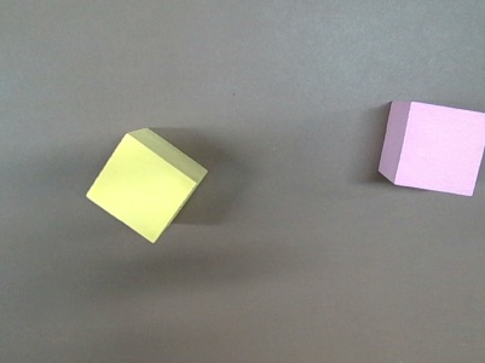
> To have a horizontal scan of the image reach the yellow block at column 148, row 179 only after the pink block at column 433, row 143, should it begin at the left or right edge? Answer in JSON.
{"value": "right"}
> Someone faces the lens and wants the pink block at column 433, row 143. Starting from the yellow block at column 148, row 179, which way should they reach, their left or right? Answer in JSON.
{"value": "left"}
